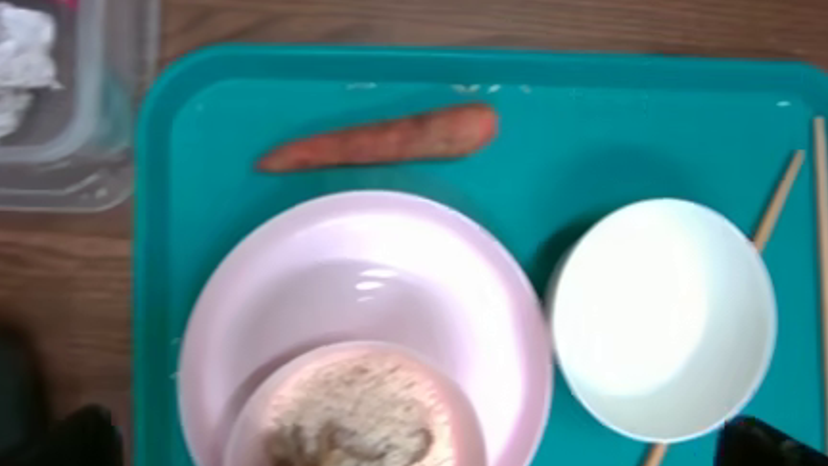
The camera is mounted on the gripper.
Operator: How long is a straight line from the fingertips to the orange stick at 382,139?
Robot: Roughly 231 mm.
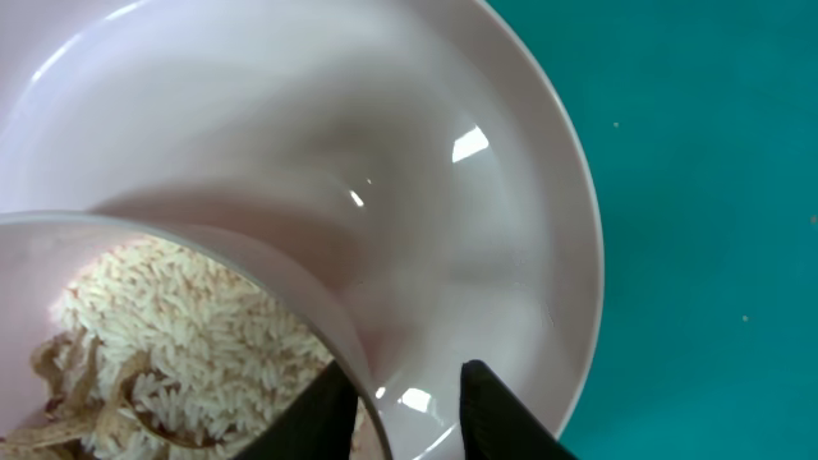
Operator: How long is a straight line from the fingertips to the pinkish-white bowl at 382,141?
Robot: Roughly 63 mm.
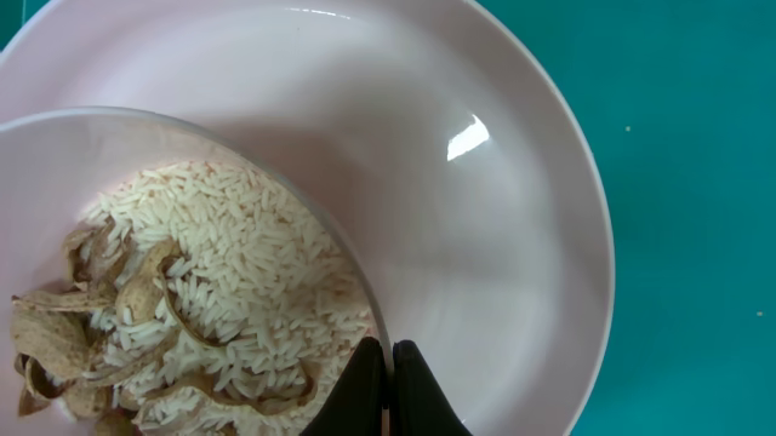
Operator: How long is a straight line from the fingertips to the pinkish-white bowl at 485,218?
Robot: Roughly 53 mm.
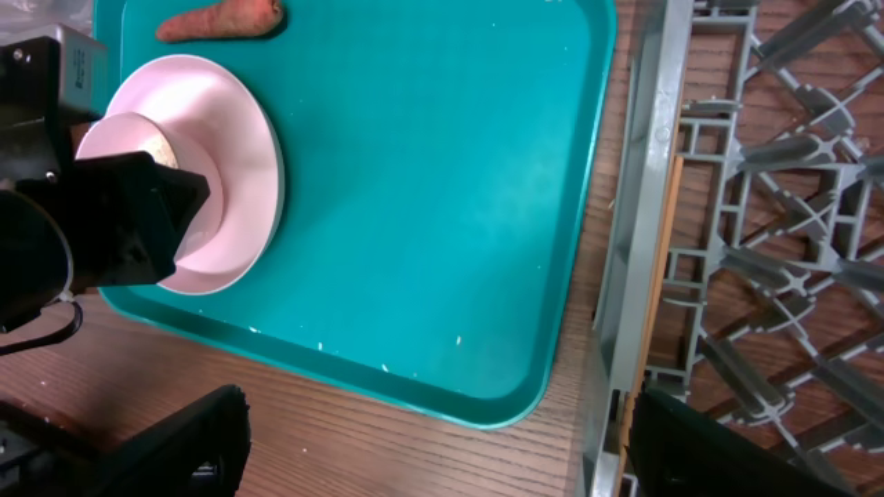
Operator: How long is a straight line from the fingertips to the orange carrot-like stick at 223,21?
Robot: Roughly 333 mm.
